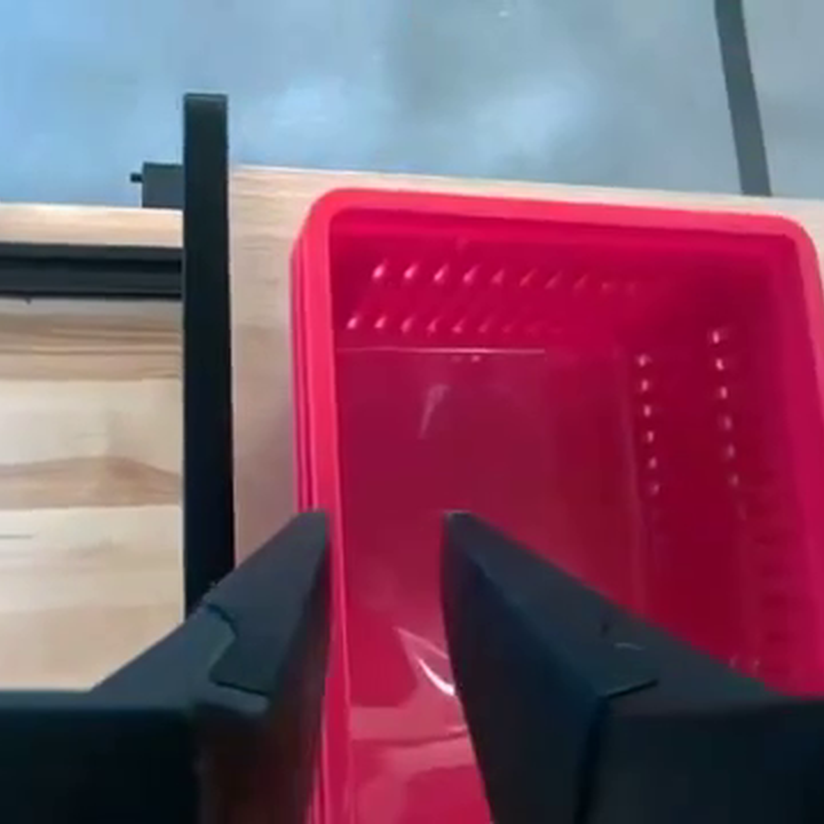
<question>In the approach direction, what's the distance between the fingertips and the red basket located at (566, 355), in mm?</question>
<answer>around 114 mm</answer>
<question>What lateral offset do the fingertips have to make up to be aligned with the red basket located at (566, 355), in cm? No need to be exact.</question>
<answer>right by 6 cm</answer>
